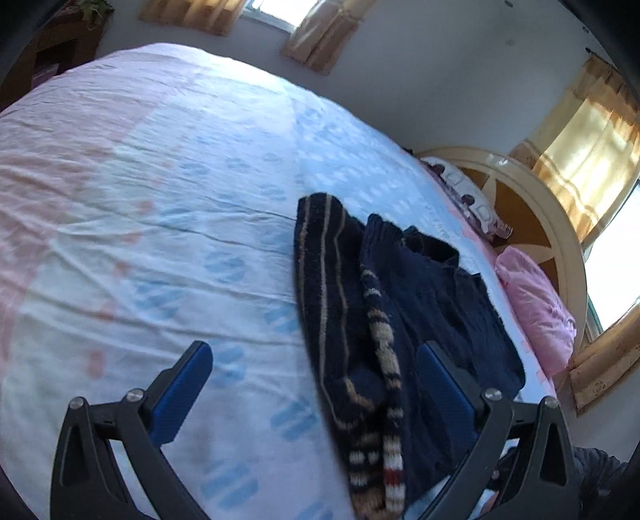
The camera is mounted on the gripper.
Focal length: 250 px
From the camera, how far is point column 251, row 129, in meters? 0.318
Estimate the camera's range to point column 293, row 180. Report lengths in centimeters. 28.7
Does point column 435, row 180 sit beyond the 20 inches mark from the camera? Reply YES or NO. YES.
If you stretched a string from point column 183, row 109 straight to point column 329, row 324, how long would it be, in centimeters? 34.5
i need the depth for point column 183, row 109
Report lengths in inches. 10.1
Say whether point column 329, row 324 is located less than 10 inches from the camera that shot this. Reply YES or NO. YES.
